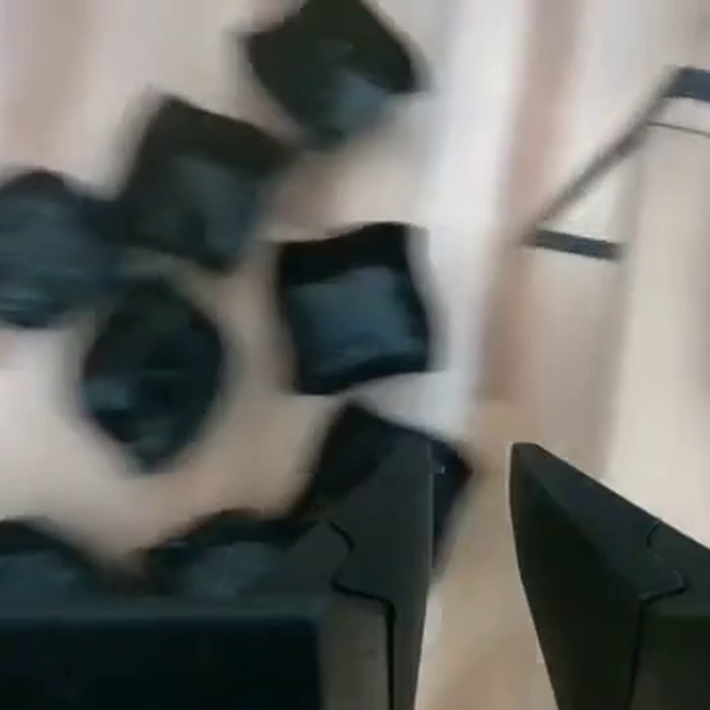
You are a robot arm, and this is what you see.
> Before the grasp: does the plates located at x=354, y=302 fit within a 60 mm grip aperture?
no
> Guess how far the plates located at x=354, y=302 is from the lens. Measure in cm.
approximately 34.7 cm
